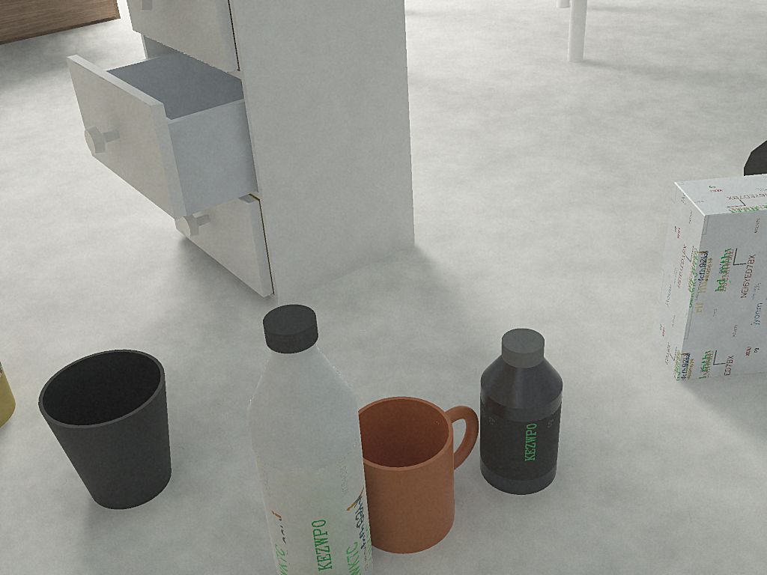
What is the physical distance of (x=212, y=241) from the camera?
92.0 cm

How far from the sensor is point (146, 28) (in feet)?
2.761

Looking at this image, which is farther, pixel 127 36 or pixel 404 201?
pixel 127 36

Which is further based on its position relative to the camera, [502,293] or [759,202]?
[502,293]

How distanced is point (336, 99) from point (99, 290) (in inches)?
13.47

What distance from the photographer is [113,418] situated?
0.667 m

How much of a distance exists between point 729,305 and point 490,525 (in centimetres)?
27.6

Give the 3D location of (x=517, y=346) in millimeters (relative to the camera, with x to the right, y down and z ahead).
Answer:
(94, 41, 577)

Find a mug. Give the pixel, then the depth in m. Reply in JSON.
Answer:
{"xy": [416, 491], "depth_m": 0.552}

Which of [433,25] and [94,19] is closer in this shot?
[433,25]

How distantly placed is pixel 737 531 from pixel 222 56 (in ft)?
1.847

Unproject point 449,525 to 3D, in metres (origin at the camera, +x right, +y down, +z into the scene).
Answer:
(0.048, 0.173, 0.596)

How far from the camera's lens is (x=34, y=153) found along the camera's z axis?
1.258 m

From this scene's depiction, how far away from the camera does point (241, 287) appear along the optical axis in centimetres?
89.8

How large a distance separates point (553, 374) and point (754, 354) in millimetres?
235

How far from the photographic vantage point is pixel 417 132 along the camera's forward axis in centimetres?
124.0

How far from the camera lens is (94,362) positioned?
2.114 ft

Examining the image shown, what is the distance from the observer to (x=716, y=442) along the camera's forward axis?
65.8 cm
